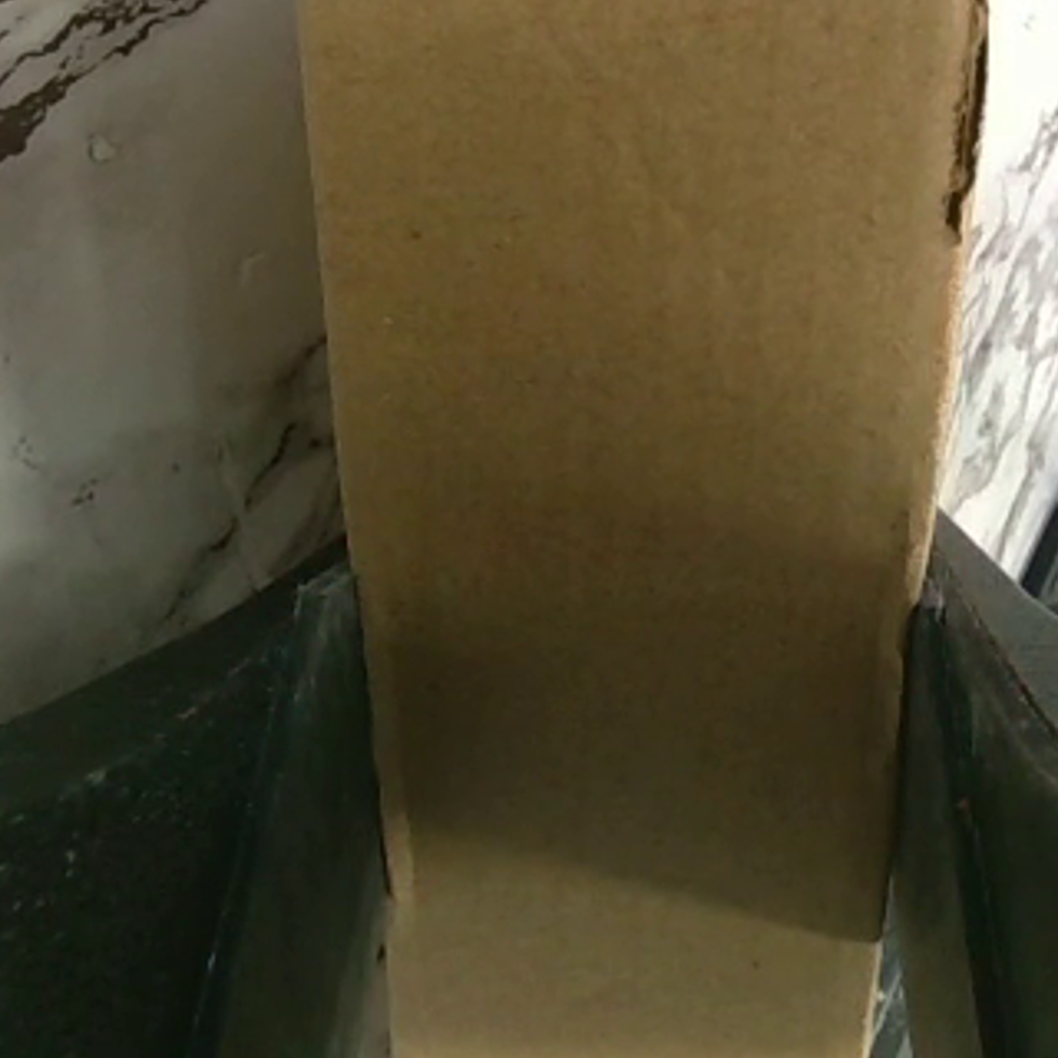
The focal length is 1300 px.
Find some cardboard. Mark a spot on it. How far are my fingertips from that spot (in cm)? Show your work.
Where the fingertips would meet: pixel (647, 529), depth ≈ 14.9 cm
Cardboard: pixel (649, 94), depth ≈ 9.6 cm
Ahead = object depth - fingertip depth = 9.6 - 14.9 = -5.3 cm
Right of the fingertips ≈ 0.3 cm
Down from the fingertips ≈ -3.9 cm
Distance = √(ahead² + right² + down²) = √((-5.3)² + 0.3² + (-3.9)²) = 6.6 cm
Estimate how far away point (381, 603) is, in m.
0.113
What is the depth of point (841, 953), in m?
0.125
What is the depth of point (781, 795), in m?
0.119
